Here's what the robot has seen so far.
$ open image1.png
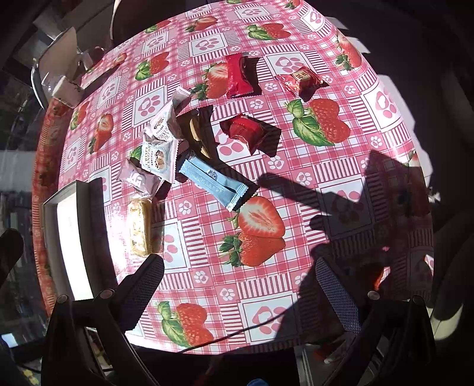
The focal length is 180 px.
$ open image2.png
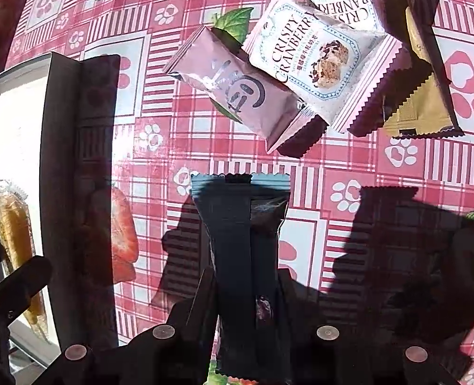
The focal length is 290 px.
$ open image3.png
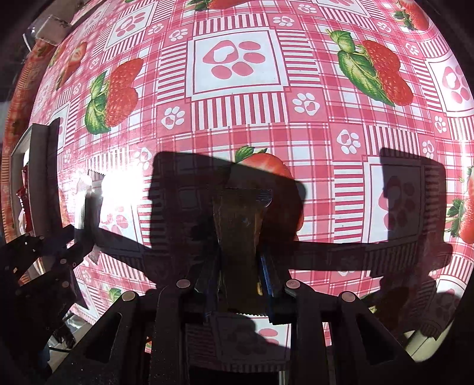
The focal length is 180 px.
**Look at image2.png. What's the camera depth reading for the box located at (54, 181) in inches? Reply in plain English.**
The distance from the camera to the box located at (54, 181) comes out to 10.1 in.

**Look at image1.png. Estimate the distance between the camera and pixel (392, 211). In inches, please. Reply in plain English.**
The camera depth at pixel (392, 211) is 7.7 in.

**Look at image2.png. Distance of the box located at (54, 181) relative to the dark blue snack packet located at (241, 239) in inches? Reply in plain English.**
The actual distance between the dark blue snack packet located at (241, 239) and the box located at (54, 181) is close to 9.7 in.

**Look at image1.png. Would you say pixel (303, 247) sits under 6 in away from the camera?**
no

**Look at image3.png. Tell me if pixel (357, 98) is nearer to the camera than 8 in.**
yes

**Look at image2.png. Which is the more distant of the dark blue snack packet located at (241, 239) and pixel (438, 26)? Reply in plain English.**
Comparing the dark blue snack packet located at (241, 239) with pixel (438, 26), the object at greater depth is pixel (438, 26).

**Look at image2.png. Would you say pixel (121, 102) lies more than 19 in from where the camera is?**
no

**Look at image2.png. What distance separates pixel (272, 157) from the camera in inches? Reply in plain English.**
Pixel (272, 157) appears at a camera distance of 8.6 in.

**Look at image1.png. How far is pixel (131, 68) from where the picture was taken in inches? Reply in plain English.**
The camera is separated from pixel (131, 68) by 12.1 in.

